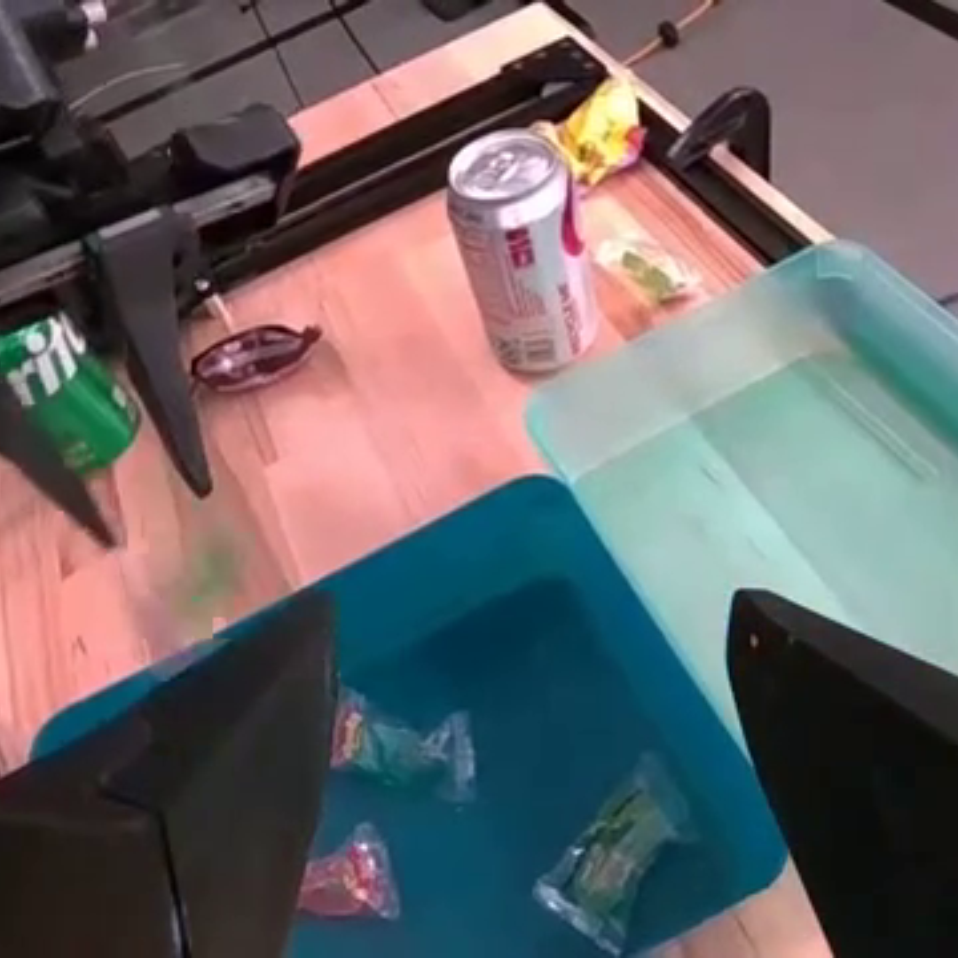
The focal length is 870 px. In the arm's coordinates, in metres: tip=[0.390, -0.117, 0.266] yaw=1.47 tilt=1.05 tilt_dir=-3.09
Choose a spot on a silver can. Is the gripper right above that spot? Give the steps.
Silver can: pixel (514, 254)
Going straight down, the gripper lands: below the image
Error right in the image ≈ -0.029 m
Error up in the image ≈ 0.299 m
Image right, in the arm's axes = (cos(yaw), sin(yaw)) = (cos(1.47), sin(1.47)) = (0.101, 0.995)
Image up, in the arm's axes = (-sin(yaw), cos(yaw)) = (-0.995, 0.101)
Move = error right × image right + error up × image up = -0.029 × (0.101, 0.995) + 0.299 × (-0.995, 0.101) = (-0.300, 0.001) m
Goal = tip + move = (0.390, -0.117) + (-0.300, 0.001) = (0.090, -0.116) m
Length of the move = √((-0.300)² + 0.001²) = 0.300 m
Lined up (within 0.02 m)? 0.300 ≥ 0.02, so no
